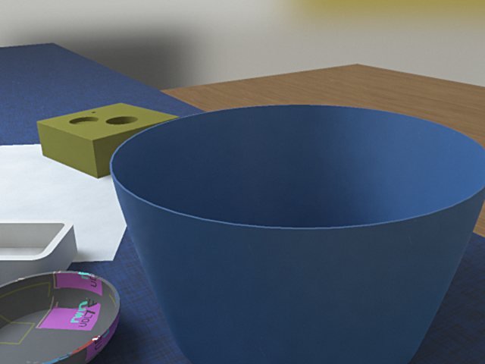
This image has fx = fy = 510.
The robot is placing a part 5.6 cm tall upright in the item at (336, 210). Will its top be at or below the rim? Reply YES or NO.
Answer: YES
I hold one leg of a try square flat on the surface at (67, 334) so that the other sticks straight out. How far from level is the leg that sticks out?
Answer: 90°
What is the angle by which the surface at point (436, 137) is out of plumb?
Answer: 7°
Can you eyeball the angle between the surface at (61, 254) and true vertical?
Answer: 0°
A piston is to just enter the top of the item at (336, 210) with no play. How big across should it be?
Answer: 20.9 cm
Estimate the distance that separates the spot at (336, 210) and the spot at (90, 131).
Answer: 31.9 cm
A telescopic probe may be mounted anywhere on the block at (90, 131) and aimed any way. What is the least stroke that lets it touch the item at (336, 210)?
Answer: 21.6 cm
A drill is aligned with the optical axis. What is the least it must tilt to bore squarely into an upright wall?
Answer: 22°
